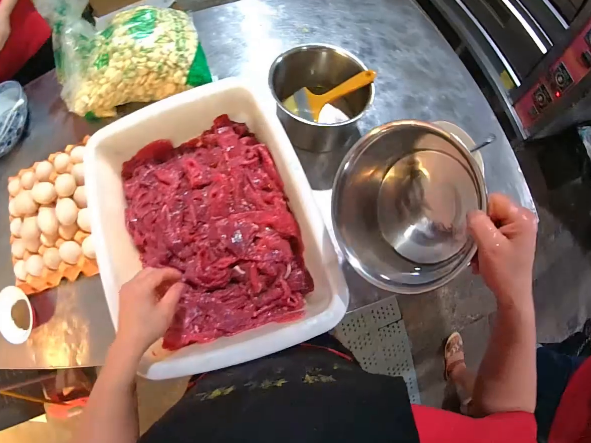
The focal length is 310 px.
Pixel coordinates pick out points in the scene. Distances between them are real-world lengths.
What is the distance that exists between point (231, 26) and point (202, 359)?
717mm

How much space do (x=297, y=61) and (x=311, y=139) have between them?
148 millimetres

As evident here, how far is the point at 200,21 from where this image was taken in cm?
64.6

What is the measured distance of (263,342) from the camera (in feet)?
1.206

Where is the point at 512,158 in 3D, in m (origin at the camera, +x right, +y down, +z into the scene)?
(0.524, -0.137, 0.584)

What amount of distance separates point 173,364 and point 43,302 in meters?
0.373

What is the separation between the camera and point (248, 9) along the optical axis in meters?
0.653

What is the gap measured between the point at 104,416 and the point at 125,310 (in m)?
0.145

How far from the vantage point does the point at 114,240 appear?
1.380ft

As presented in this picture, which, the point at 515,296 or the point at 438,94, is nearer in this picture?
the point at 515,296

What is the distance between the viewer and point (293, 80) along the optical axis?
1.671 ft

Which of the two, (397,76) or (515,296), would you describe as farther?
(397,76)

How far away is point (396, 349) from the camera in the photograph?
1183mm

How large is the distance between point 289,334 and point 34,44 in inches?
45.02

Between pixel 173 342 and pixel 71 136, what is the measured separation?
1.719 feet

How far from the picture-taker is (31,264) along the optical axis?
0.422 meters

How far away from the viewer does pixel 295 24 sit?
0.643 m

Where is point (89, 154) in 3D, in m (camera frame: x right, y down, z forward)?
(-0.325, -0.108, 0.406)

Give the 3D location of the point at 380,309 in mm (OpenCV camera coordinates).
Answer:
(364, 359, 1211)

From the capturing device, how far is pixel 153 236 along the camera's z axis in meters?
0.468
